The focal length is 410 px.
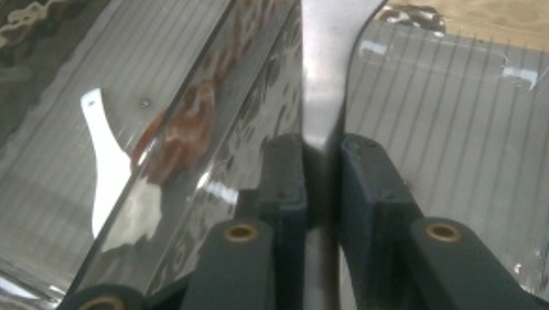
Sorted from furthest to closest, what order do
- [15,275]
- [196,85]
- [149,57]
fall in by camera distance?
[149,57], [15,275], [196,85]

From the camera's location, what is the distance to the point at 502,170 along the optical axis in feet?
0.743

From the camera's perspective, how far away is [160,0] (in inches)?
12.93

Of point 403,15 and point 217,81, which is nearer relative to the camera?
point 217,81

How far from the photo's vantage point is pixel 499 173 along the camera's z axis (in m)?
0.226

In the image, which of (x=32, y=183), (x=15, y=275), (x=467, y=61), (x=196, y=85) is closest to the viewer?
(x=196, y=85)

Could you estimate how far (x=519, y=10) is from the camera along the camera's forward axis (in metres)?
0.242

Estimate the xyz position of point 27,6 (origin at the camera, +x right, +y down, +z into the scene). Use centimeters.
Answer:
(-16.7, -10.1, 27.4)

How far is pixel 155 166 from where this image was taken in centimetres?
19.0

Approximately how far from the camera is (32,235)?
0.871ft

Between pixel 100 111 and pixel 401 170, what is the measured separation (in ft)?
0.654

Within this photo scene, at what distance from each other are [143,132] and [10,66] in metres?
0.100

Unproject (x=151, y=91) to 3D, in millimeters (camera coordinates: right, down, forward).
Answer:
(-88, -46, 294)

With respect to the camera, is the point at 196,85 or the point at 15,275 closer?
the point at 196,85

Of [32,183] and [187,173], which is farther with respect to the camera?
[32,183]

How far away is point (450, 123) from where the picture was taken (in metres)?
0.243

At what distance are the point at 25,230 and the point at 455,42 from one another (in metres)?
0.307

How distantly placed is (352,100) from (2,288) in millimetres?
212

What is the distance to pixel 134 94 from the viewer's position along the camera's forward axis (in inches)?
11.64

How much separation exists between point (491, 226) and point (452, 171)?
0.035 metres

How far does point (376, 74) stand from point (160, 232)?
16.4cm

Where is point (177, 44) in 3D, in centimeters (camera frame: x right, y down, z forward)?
(-7.3, -8.4, 30.7)

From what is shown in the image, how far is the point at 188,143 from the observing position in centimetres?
21.3
